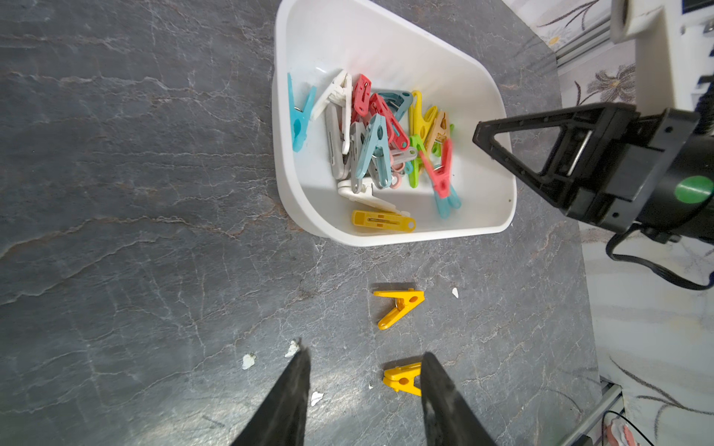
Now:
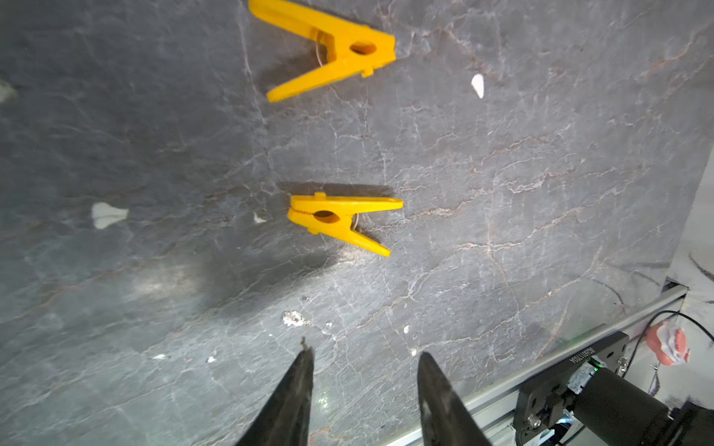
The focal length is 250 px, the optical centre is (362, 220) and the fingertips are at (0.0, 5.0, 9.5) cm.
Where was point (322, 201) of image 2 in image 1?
[401, 372]
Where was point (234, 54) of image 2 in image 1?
[365, 311]
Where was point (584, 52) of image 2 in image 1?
[498, 262]
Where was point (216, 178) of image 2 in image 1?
[356, 368]
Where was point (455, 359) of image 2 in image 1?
out of view
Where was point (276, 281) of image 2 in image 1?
[376, 425]
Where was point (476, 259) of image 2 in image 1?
[472, 390]
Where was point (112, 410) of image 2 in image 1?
out of view
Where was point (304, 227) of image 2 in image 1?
[392, 388]
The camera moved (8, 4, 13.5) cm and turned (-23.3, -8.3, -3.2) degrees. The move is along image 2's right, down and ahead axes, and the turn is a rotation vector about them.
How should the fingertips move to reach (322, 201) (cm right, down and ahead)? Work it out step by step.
Match in image 1: (401, 372)
Lens distortion: small
With the camera's turn undone = (401, 372) rotated by (23.3, 8.3, 3.2) degrees = (426, 260)
Shift in x = 426 − 322 = 104 px
Pixels from centre = 426 − 362 = 64 px
Depth = (focal length × move right − pixels from centre × move ahead) / shift = (250 × 8 − 64 × 13.5) / 104 = (2000 − 864) / 104 = 1136 / 104 = 10.9 cm
Right of the camera = (x − centre x) × depth / focal length = (322 − 362) × 10.9 / 250 = -1.7 cm
Down from the camera = (y − centre y) × depth / focal length = (201 − 220) × 10.9 / 250 = -0.8 cm
From the fingertips = (right, down, depth) − fingertips = (-1.7, -0.8, 10.9) − (0.0, 5.0, 9.5) = (-1.7, -5.8, 1.4) cm
Between the fingers? no
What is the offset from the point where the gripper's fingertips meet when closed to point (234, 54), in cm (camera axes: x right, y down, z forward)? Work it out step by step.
Match in image 1: (365, 311)
Lens distortion: small
With the camera's turn undone = (365, 311) rotated by (23.3, 8.3, 3.2) degrees = (399, 207)
Shift in x = 399 − 234 = 165 px
Pixels from centre = 399 − 362 = 37 px
Depth = (focal length × move right − pixels from centre × move ahead) / shift = (250 × 8 − 37 × 13.5) / 165 = (2000 − 499.5) / 165 = 1500.5 / 165 = 9.1 cm
Right of the camera ≈ -4.7 cm
Down from the camera ≈ -5.7 cm
From the fingertips = (right, down, depth) − fingertips = (-4.7, -5.7, 9.1) − (0.0, 5.0, 9.5) = (-4.7, -10.7, -0.4) cm
Between the fingers? no
